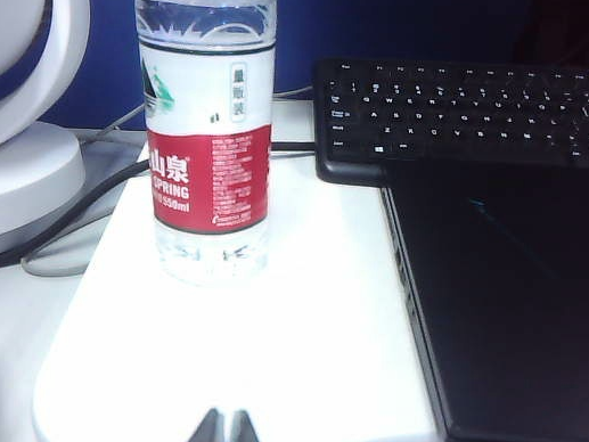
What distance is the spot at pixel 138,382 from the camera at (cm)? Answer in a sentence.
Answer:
Seen from the camera, the spot at pixel 138,382 lies at a depth of 21.6 cm.
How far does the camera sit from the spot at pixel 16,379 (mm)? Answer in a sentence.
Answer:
The spot at pixel 16,379 lies at roughly 276 mm from the camera.
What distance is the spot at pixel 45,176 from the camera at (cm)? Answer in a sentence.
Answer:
Relative to the camera, the spot at pixel 45,176 sits at a depth of 37.2 cm.
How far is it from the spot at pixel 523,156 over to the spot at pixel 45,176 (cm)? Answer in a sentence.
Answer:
A straight line from the spot at pixel 523,156 to the spot at pixel 45,176 would be 36.1 cm long.
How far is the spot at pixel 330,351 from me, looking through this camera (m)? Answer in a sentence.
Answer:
The spot at pixel 330,351 lies at roughly 0.237 m from the camera.
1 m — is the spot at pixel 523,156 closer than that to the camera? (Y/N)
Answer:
Y
